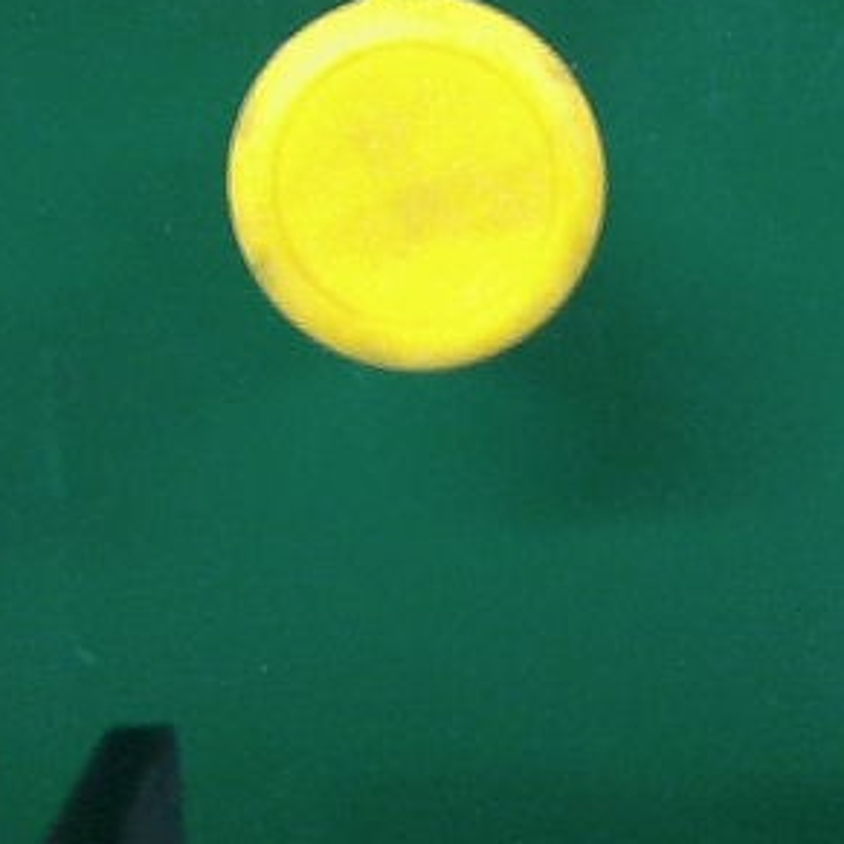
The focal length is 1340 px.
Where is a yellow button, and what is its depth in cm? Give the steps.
Location: (422, 216)
Edge pixels: (246, 96), (586, 266)
Apparent size = √((586 − 246)² + (266 − 96)²) = 380 px
Actual size ≈ 4.6 cm
Distance = focal length × actual size ÷ apparent size = 1340 × 4.6 ÷ 380 = 16.2 cm
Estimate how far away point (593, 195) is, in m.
0.16
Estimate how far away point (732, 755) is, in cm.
22.1
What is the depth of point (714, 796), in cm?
22.2
